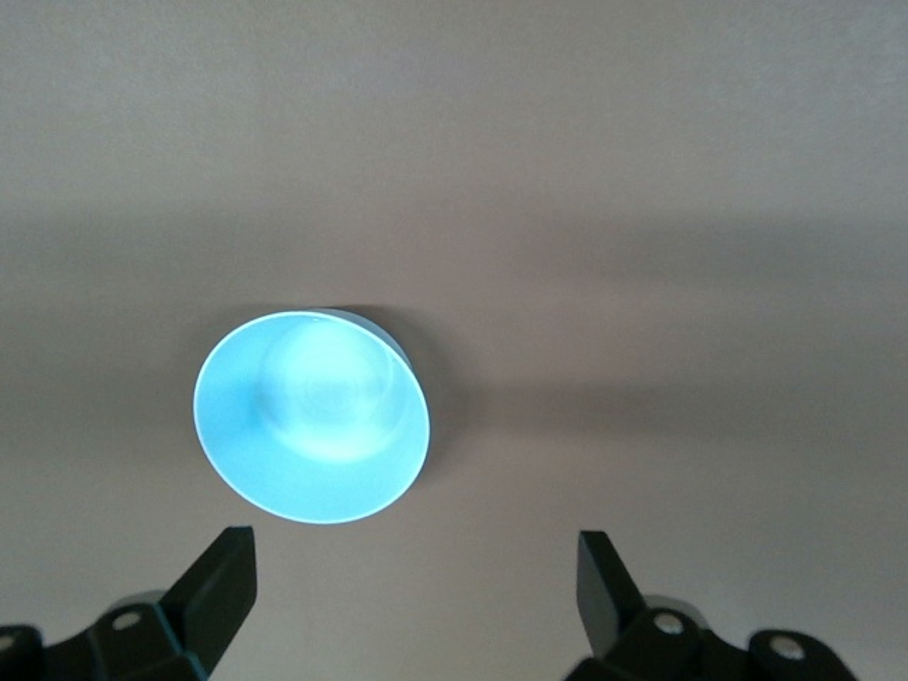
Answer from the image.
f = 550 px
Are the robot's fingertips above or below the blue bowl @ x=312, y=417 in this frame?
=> below
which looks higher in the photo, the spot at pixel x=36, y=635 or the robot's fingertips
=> the robot's fingertips
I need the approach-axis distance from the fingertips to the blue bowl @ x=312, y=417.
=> around 15.7 cm
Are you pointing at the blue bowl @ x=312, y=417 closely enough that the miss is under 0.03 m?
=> no
